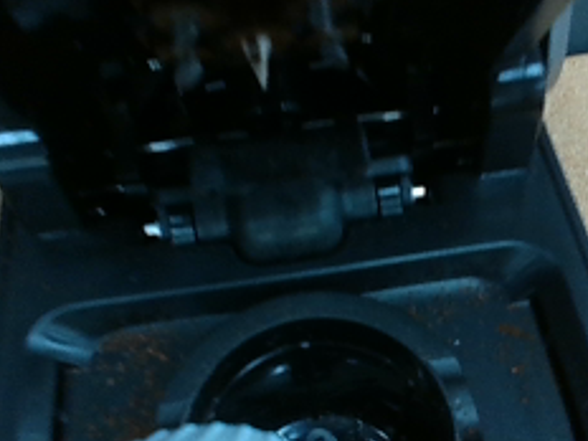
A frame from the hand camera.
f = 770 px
Of the spot at pixel (191, 24) and the spot at pixel (566, 188), the one sitting further away is the spot at pixel (566, 188).
The distance separating the spot at pixel (39, 135) and the spot at pixel (280, 338) is roughly 58 millimeters.
The estimated depth of the spot at pixel (269, 160) from the camera is 134 millimeters.
Looking through the camera, the spot at pixel (39, 135) is about 144 millimeters away.
The spot at pixel (553, 368) sits 146 millimeters from the camera.
The distance between the lens and the spot at pixel (280, 338) is 151 millimeters.
